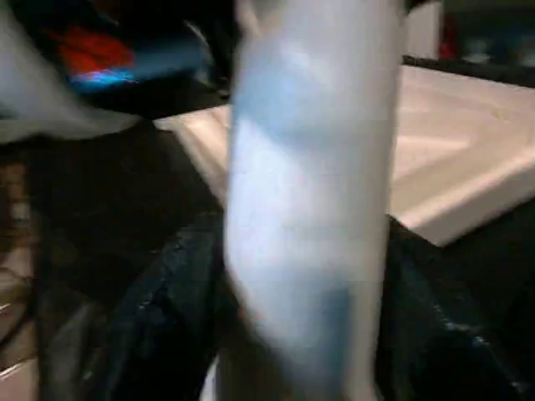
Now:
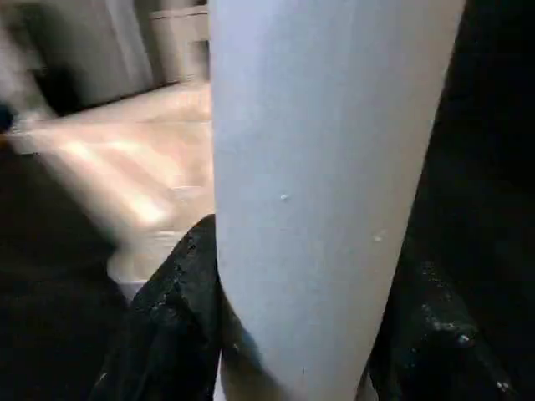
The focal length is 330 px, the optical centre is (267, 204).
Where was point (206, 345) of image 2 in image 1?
on the gripper
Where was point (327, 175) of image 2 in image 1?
moved
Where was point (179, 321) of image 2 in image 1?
on the gripper
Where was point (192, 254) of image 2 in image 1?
on the gripper
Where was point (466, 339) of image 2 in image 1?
on the gripper
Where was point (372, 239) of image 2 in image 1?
moved
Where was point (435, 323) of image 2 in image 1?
on the gripper
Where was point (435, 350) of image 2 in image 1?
on the gripper
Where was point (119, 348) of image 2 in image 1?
on the gripper
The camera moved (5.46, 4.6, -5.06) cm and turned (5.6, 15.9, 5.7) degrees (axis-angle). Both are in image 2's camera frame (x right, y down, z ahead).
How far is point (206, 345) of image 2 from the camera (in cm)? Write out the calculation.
Same point in image 1: it moves with the camera, so can't triangulate
Estimated depth ≈ 6.8 cm
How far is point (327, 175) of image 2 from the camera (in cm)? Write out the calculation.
Same point in image 1: it moved, so can't triangulate
Estimated depth ≈ 5.7 cm
